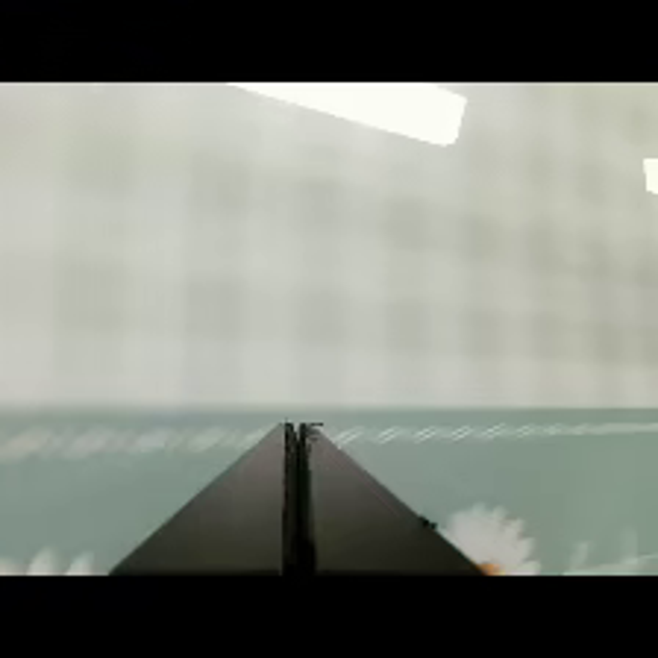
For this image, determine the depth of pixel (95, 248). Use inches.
16.0
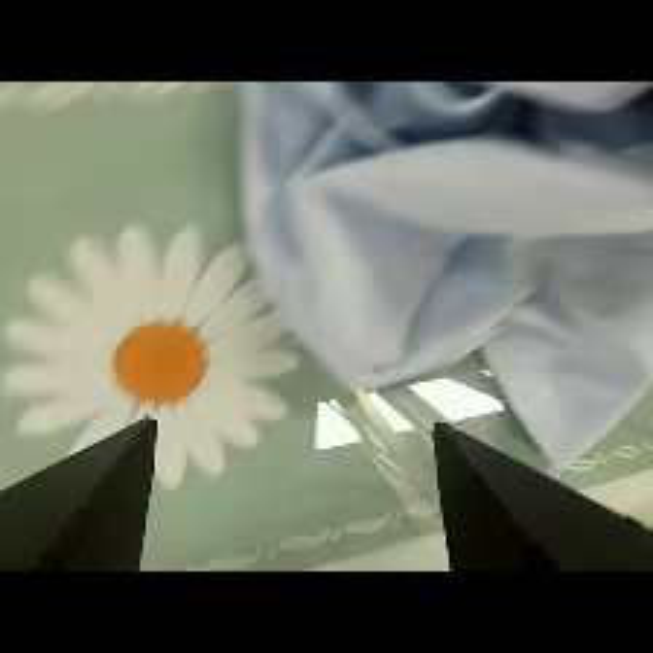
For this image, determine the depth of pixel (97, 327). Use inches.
10.8
